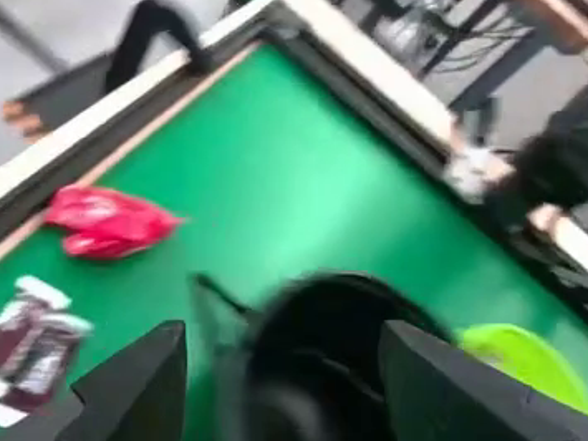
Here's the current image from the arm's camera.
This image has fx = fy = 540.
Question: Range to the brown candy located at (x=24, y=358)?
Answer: about 315 millimeters

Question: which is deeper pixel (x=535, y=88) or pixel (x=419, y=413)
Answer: pixel (x=535, y=88)

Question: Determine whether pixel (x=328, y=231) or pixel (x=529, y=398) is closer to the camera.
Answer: pixel (x=529, y=398)

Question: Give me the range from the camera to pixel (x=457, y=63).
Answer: about 2755 millimeters

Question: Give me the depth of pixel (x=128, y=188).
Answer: about 437 millimeters

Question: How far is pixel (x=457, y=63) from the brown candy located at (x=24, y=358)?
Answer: about 2754 millimeters

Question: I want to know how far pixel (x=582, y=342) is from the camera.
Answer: about 669 millimeters

